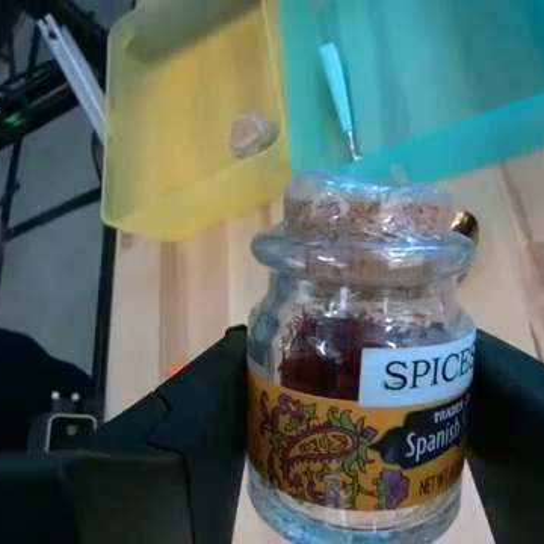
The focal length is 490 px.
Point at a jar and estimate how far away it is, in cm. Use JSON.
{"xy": [361, 327], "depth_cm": 7.5}
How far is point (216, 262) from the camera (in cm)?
43.6
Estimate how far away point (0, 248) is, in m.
2.270
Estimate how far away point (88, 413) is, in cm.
42.9
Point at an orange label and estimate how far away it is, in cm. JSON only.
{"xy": [354, 458], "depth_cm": 7.6}
